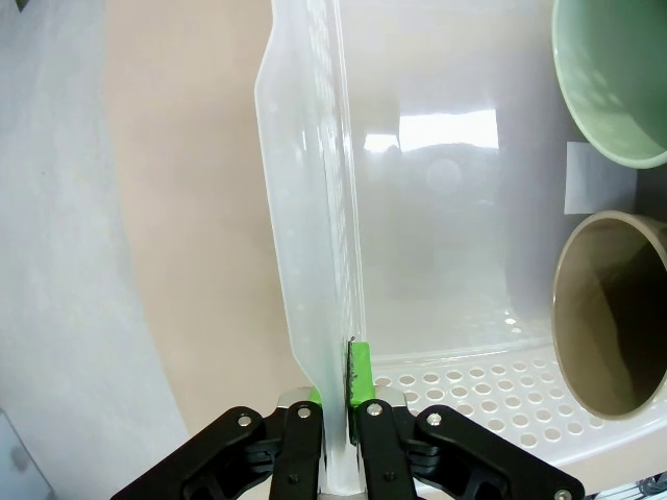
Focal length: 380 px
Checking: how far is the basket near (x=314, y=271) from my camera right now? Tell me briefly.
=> The z-distance from the camera to the basket near (x=314, y=271) is 0.095 metres.
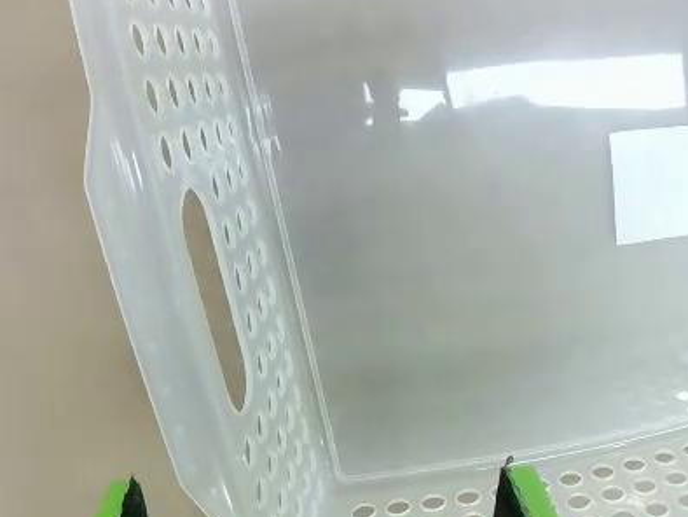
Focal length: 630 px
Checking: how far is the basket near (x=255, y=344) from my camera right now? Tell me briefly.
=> The z-distance from the camera to the basket near (x=255, y=344) is 0.164 metres.
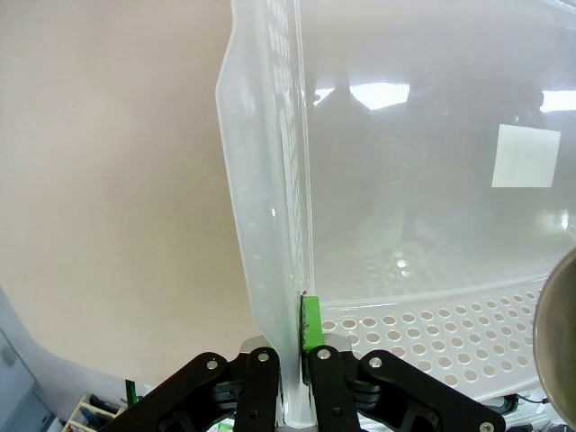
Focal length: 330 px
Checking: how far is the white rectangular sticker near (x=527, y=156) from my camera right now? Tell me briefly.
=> The z-distance from the camera to the white rectangular sticker near (x=527, y=156) is 0.163 metres.
